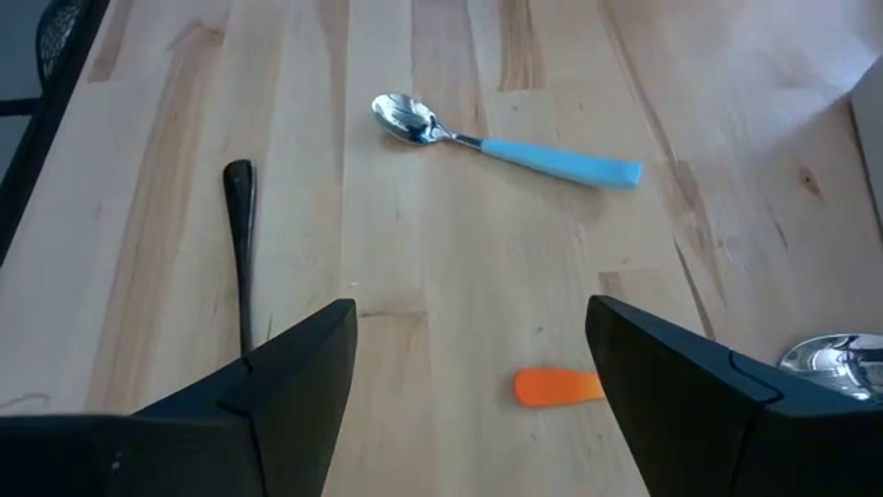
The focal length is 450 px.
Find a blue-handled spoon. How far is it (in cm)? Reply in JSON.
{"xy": [406, 118], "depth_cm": 26.0}
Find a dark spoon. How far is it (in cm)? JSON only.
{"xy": [240, 174], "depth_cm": 25.9}
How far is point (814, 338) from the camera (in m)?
0.198
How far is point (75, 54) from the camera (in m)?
0.317
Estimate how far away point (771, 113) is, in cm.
26.8
